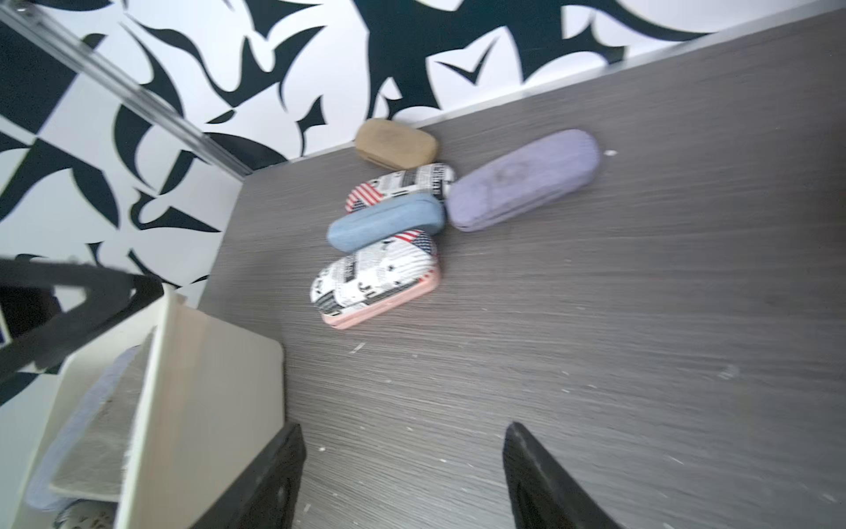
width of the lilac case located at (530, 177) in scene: 6.3 centimeters
